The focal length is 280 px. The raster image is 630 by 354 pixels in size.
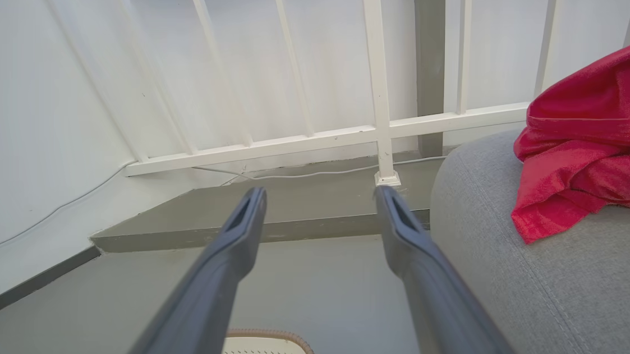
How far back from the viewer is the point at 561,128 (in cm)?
27.5

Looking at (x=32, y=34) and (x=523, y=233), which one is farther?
(x=32, y=34)

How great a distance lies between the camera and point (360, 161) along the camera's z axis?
1008 mm

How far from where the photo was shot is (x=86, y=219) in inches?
36.00

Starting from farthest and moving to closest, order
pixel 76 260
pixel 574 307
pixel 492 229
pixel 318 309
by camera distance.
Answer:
pixel 76 260 → pixel 318 309 → pixel 492 229 → pixel 574 307

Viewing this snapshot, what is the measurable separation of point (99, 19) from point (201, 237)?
28.41 inches

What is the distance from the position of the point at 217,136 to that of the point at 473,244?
101.9cm

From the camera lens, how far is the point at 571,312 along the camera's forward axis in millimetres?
215

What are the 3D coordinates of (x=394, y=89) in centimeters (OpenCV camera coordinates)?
(27.7, -30.7, 95.9)

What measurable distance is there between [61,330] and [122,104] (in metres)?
0.68

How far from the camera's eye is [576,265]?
9.35 inches

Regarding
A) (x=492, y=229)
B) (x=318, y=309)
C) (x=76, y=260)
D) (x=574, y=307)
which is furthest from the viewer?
(x=76, y=260)

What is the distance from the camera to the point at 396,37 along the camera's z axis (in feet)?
2.87

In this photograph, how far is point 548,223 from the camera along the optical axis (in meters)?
0.27

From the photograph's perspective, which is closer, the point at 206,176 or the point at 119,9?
the point at 119,9

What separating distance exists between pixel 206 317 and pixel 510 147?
464 millimetres

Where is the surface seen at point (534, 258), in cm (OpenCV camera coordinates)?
(21.3, 8.0, 26.4)

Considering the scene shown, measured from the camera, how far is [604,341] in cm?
18.8

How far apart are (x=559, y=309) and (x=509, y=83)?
34.16 inches

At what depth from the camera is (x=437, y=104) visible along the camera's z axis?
914 mm

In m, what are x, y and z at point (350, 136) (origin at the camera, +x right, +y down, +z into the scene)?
(0.101, -0.117, 0.787)

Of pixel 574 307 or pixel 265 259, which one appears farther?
pixel 265 259

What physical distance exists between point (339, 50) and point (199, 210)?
731 millimetres
